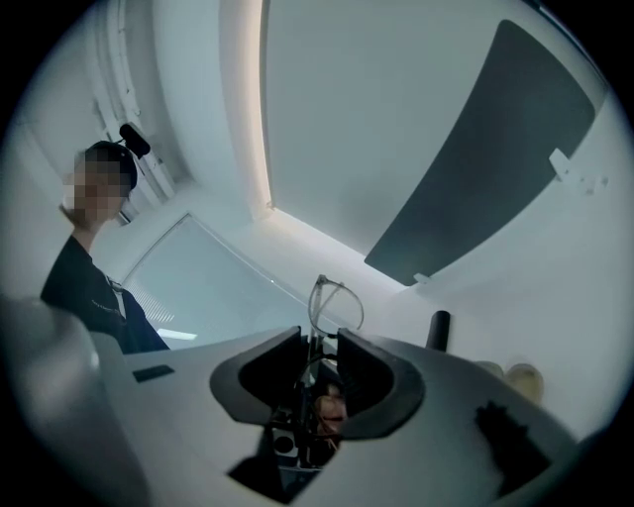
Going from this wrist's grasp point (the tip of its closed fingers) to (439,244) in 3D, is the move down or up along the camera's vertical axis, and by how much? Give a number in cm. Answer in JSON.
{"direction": "up", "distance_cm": 7.6}

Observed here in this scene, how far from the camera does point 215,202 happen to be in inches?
41.58

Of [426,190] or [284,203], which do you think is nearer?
[426,190]

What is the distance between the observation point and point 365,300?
78.3cm

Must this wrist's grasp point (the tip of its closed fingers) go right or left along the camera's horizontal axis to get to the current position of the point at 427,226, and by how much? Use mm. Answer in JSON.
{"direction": "right", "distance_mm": 304}

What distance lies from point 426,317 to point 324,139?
0.71 meters

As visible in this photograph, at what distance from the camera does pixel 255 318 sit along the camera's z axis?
0.71 m

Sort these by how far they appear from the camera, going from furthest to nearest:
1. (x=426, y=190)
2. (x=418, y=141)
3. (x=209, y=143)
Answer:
(x=209, y=143), (x=418, y=141), (x=426, y=190)

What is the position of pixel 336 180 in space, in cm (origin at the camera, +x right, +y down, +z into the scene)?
(8.2, -30.5, 59.9)

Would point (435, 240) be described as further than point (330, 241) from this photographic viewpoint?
No

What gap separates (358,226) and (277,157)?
53.1 cm

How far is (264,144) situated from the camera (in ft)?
2.08

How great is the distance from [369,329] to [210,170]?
1.42m

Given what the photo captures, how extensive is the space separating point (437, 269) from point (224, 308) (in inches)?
39.26

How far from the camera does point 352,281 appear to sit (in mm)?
828

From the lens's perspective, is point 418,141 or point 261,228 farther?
point 261,228

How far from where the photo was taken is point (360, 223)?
70.6 cm

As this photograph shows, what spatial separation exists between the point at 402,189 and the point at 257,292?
83.9 cm

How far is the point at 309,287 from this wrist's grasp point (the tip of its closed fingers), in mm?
716

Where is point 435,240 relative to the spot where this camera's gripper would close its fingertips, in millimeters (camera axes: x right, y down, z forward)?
(344, -87, 253)

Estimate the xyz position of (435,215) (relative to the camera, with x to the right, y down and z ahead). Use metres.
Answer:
(0.298, -0.092, 0.313)

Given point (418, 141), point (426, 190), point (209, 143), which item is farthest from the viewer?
point (209, 143)

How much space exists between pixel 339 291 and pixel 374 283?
0.22 meters

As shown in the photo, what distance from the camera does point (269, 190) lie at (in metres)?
0.89

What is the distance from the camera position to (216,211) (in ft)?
3.34

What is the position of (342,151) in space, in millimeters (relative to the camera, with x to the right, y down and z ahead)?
(93, -374, 486)

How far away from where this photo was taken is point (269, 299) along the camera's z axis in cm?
76.5
